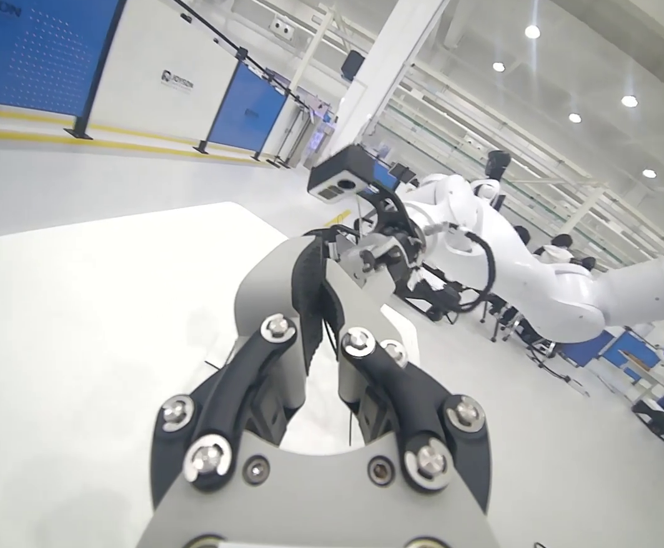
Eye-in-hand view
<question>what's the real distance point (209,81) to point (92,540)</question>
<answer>Roughly 139.3 inches</answer>
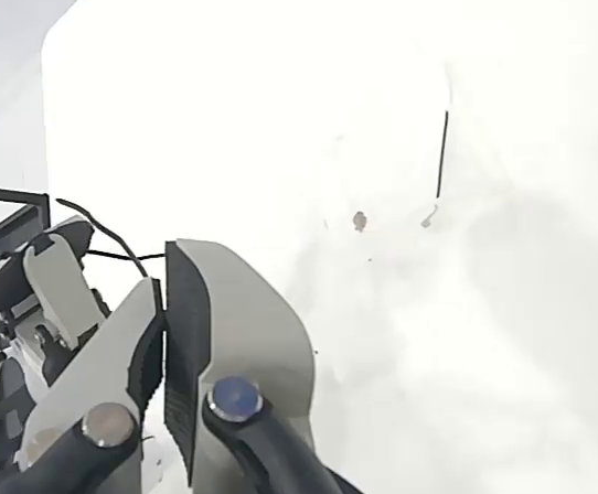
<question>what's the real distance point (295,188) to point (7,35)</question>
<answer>Roughly 87.4 inches</answer>
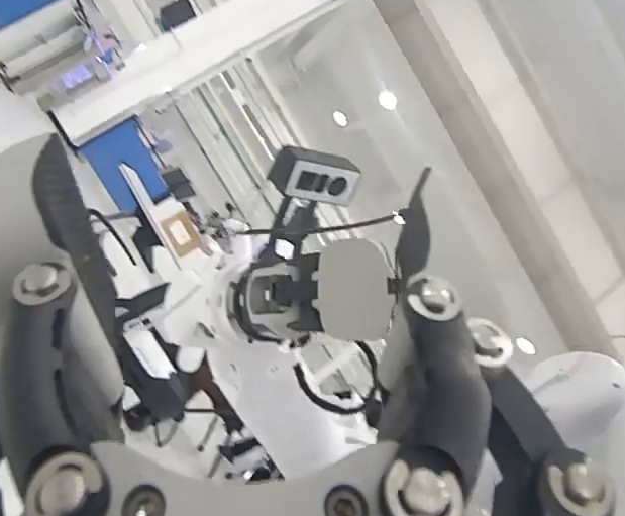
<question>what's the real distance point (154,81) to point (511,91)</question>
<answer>Roughly 128.1 inches</answer>
